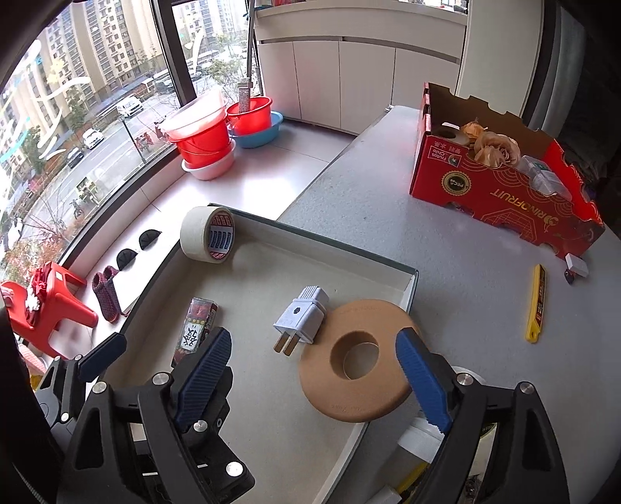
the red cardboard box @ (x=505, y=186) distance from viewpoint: 183 mm
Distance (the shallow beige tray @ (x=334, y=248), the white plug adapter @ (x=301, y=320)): 66 mm
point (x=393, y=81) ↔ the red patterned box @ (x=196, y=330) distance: 1171 mm
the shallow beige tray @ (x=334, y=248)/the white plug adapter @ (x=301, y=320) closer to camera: the white plug adapter
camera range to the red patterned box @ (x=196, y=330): 175 mm
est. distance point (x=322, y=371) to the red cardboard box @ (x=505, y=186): 252 mm
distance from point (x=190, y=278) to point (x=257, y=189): 962 mm
